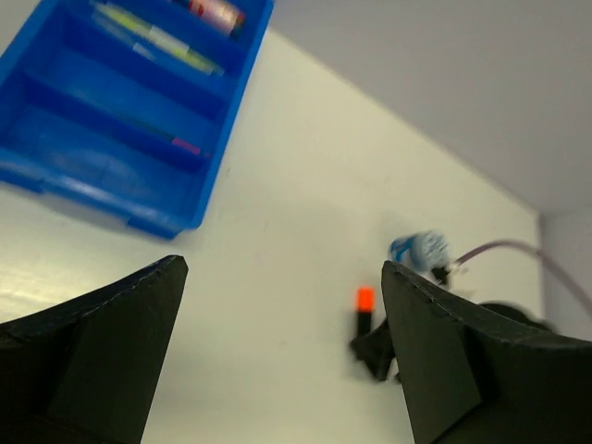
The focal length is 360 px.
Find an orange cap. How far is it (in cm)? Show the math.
Pixel: (364, 301)
Edges: (365, 287), (365, 311)
Apparent span = 311 - 287 = 24 px
Real span ~ 3.5 cm
Depth = focal length * real span / apparent span = 360 * 3.5 / 24 = 52.5 cm
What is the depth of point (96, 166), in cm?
38.7
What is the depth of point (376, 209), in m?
0.609
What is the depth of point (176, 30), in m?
0.451
